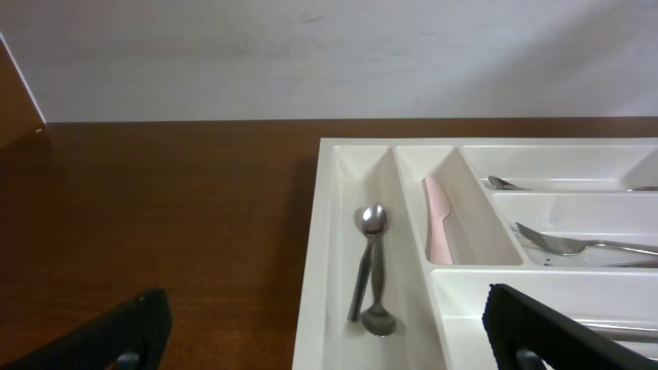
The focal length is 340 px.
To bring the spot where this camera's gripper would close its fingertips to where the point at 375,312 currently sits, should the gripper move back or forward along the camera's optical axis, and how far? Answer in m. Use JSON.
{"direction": "forward", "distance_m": 0.180}

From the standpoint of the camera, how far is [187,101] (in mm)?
602

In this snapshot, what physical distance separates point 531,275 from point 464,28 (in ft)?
1.384

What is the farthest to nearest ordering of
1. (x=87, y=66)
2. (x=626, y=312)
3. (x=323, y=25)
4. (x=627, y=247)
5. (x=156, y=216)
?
(x=87, y=66) > (x=323, y=25) > (x=156, y=216) > (x=627, y=247) > (x=626, y=312)

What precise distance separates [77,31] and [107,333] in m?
0.660

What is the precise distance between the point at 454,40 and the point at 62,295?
60.2 centimetres

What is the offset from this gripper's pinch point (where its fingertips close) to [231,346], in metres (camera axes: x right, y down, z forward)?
(-0.075, 0.091, 0.161)

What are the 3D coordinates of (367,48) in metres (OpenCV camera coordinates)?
(0.061, -0.224, 0.544)

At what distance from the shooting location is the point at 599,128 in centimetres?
55.7

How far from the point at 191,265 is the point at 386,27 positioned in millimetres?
446

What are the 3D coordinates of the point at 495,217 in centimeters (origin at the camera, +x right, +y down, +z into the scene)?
(15.5, 2.9, 31.2)

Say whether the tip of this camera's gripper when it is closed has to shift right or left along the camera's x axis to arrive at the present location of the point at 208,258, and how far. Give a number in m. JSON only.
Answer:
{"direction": "left", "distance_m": 0.121}

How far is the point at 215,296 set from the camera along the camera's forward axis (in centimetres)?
29.5

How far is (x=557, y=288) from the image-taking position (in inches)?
10.01

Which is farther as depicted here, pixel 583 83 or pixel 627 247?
pixel 583 83

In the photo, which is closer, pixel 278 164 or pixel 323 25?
pixel 278 164

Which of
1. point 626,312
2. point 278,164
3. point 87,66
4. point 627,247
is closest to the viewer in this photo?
point 626,312

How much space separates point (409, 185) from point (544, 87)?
348 mm

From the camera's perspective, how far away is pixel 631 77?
558mm

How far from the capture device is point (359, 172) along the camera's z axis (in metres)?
0.436

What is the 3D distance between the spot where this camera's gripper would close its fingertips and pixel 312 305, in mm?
143

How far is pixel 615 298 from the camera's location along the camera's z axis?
0.256 metres

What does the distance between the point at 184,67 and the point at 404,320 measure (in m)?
0.531

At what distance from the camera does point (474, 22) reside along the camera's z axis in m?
0.518

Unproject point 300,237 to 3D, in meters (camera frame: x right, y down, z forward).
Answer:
(-0.031, 0.055, 0.357)

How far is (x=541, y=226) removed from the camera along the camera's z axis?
0.349 meters
